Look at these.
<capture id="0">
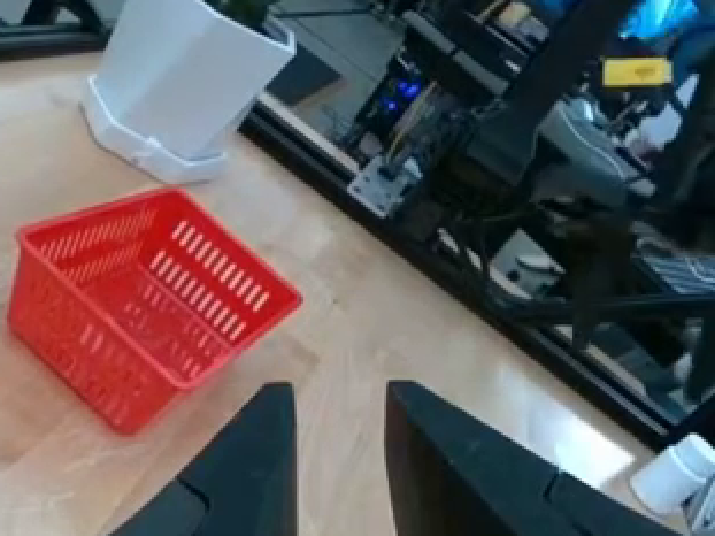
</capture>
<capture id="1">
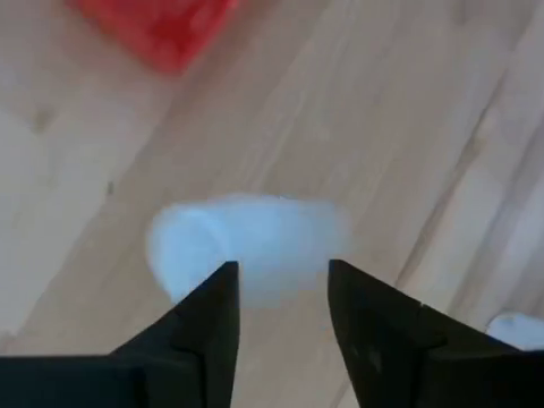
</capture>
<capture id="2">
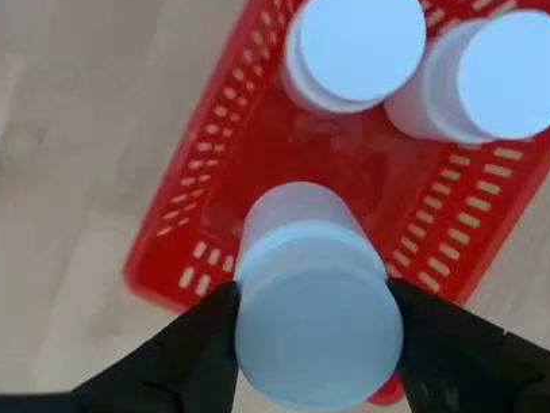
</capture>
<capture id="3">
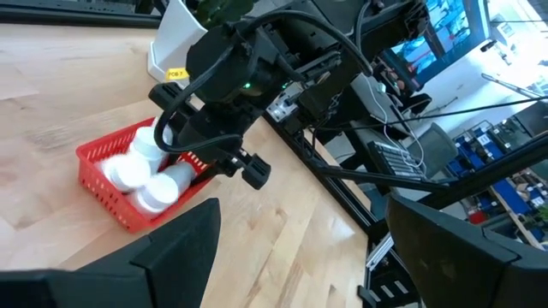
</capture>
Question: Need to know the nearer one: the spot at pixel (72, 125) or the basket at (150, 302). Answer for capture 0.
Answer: basket at (150, 302)

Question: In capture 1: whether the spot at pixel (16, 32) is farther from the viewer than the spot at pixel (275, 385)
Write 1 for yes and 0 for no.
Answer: 0

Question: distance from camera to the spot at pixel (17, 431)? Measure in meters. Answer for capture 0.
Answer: 0.321

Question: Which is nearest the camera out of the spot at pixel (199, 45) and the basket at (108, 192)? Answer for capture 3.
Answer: spot at pixel (199, 45)

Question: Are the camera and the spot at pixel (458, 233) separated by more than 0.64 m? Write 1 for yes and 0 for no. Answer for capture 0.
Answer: 1

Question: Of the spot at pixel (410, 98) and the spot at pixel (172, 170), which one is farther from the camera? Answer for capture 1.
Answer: spot at pixel (410, 98)

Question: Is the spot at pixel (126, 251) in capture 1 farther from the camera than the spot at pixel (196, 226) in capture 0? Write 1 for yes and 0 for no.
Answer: 0

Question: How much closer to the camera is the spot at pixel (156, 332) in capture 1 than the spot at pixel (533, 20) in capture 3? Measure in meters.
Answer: 4.104

